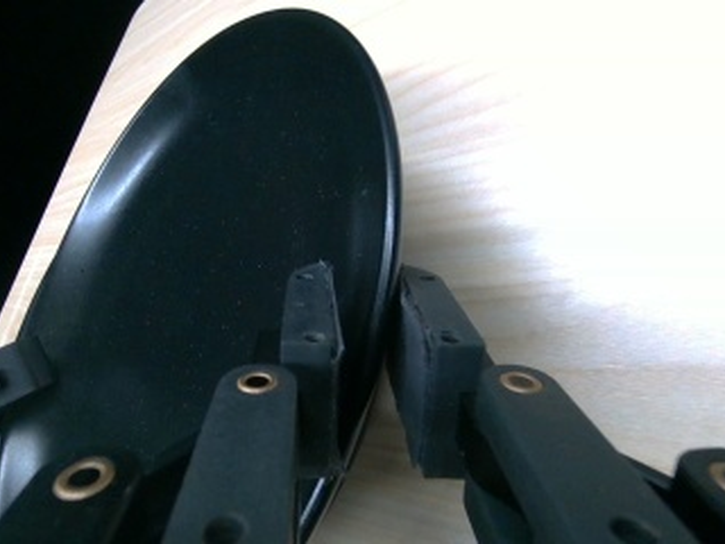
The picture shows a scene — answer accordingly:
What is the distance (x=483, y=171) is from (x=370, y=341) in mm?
99

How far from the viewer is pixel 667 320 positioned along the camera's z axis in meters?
0.12

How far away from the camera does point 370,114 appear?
5.08 inches

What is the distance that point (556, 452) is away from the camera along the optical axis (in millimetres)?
58

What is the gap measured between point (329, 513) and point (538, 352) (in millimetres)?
79

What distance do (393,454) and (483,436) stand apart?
3.29 inches

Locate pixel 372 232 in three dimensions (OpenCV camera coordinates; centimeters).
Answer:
(0.2, -0.9, 11.5)

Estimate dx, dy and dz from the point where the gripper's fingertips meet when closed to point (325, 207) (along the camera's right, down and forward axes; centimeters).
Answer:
(-1.1, -2.8, 5.0)

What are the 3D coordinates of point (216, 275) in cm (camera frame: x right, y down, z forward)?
(-5.8, 0.1, 19.1)

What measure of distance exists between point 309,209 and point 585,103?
0.304 ft

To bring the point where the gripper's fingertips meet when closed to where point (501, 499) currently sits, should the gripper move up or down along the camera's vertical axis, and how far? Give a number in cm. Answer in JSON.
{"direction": "down", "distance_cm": 2.4}

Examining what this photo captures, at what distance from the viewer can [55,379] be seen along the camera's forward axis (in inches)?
8.03

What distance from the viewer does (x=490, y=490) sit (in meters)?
0.07

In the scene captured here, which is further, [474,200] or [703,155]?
[474,200]

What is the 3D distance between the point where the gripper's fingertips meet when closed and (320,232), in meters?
0.05

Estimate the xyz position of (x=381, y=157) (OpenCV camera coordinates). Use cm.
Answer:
(0.4, -2.6, 11.2)

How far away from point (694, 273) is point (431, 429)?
8.5 cm

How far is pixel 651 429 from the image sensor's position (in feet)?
0.38

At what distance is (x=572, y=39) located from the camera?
16.9cm

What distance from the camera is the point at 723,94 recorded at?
0.445 ft

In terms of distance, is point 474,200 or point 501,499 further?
point 474,200

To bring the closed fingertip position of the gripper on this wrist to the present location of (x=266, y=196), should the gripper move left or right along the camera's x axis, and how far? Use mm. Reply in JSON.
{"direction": "left", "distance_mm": 36}

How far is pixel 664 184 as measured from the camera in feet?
0.44

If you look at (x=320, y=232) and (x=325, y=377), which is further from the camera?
(x=320, y=232)

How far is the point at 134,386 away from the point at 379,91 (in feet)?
0.48

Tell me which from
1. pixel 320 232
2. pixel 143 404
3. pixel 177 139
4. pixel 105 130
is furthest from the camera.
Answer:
pixel 105 130

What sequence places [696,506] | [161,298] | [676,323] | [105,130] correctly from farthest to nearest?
[105,130] > [161,298] > [676,323] > [696,506]
